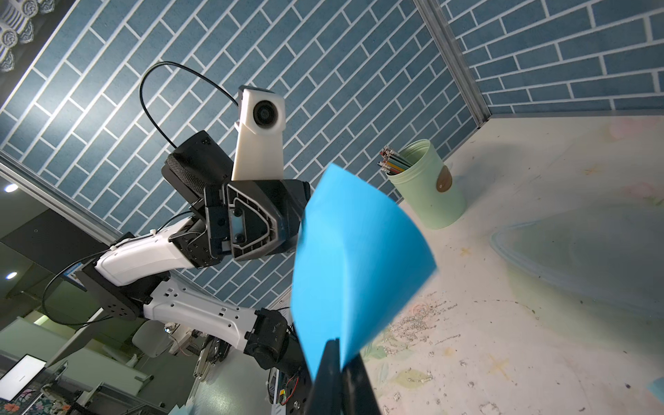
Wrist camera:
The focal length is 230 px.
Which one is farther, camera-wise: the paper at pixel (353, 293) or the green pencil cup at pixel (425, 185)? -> The green pencil cup.
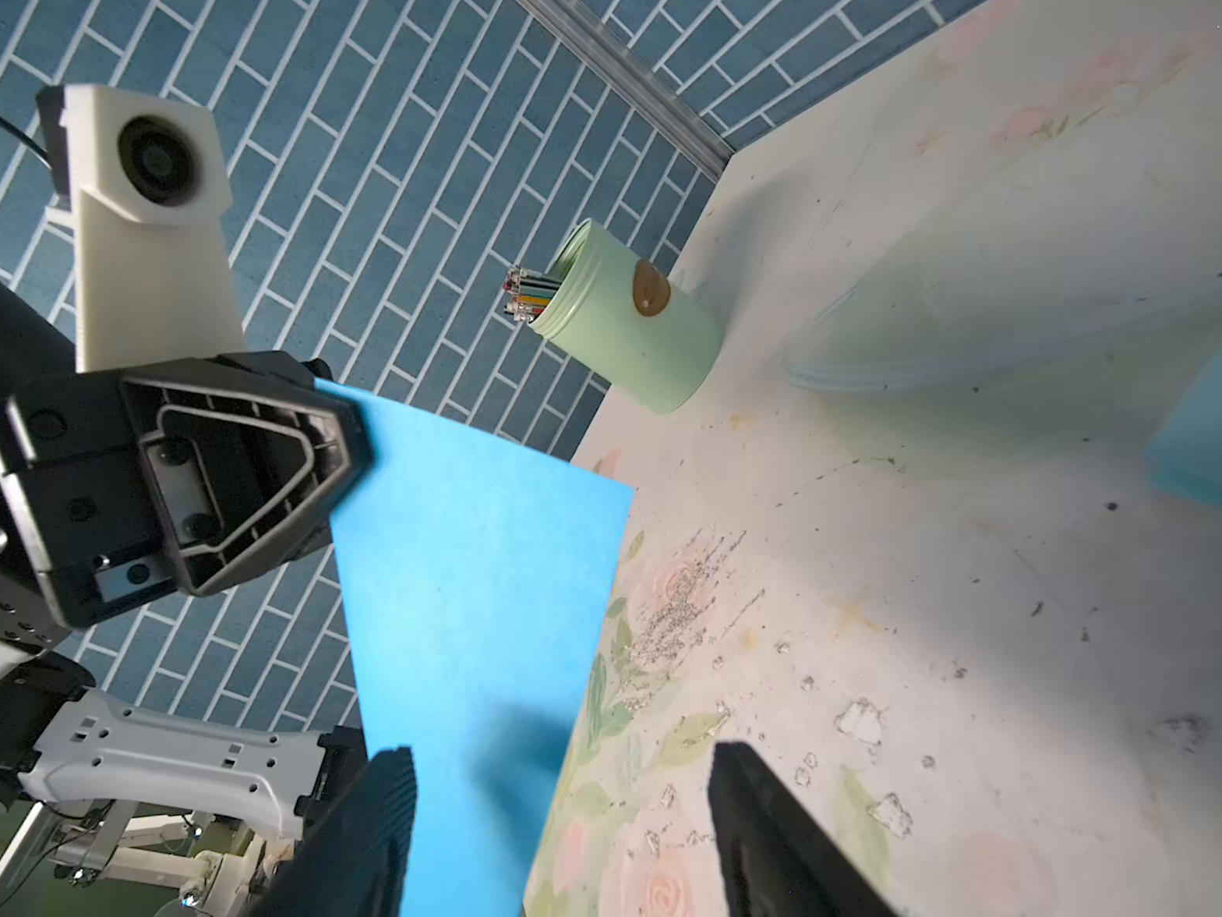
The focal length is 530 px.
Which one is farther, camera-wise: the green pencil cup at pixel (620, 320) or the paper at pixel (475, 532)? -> The green pencil cup.
